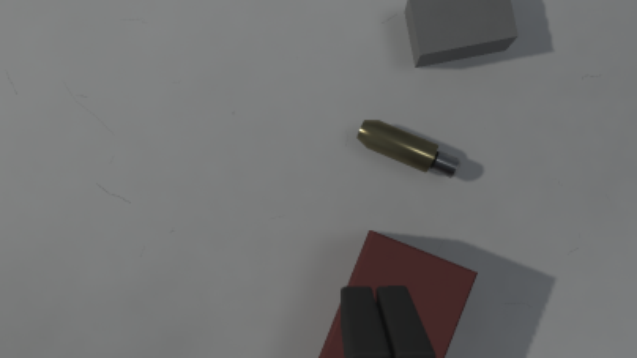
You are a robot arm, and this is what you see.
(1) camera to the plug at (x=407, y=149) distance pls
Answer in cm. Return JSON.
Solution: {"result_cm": 25.1}
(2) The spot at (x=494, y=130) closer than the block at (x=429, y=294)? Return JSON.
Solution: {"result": false}
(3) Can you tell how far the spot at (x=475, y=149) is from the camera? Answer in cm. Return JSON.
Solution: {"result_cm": 26.4}
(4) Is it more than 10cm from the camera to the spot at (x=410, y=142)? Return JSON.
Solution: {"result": true}
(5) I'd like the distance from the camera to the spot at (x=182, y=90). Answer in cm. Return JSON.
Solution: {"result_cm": 27.7}
